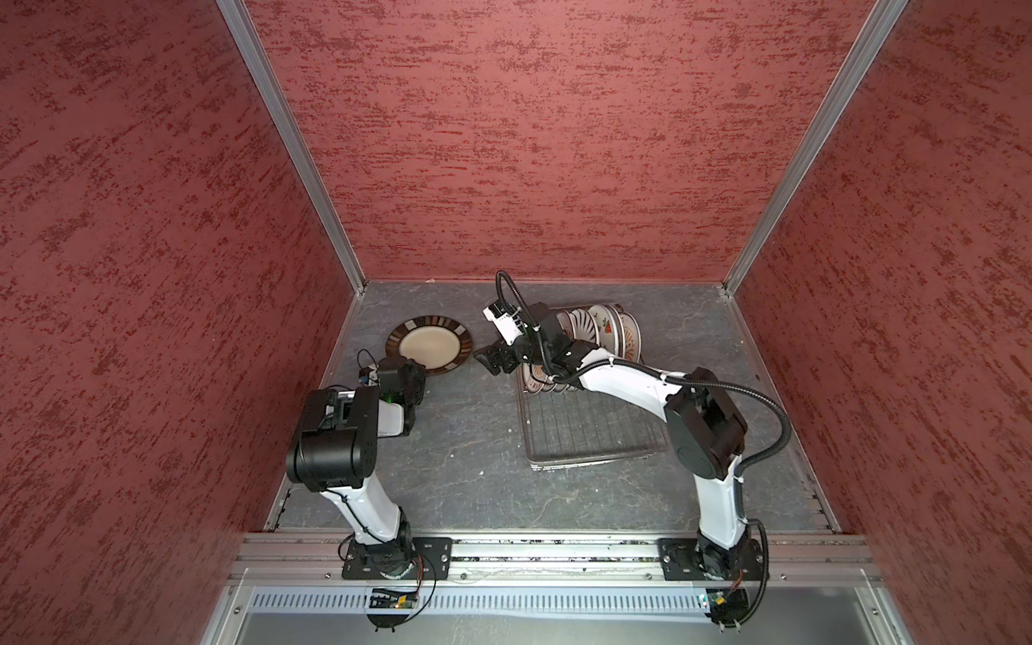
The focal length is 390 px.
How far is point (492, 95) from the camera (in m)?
0.841
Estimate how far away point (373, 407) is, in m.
0.535
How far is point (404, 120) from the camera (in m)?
0.891
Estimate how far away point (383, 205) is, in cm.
106.4
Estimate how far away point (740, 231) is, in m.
1.147
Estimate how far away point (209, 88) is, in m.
0.694
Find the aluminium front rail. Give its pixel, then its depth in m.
(492, 572), 0.738 m
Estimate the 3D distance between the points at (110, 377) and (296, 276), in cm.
46.4
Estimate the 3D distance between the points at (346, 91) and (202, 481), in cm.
81.2
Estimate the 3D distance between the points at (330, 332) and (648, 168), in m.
0.972
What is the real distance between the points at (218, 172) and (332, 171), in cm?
31.4
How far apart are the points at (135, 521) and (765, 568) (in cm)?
102.4
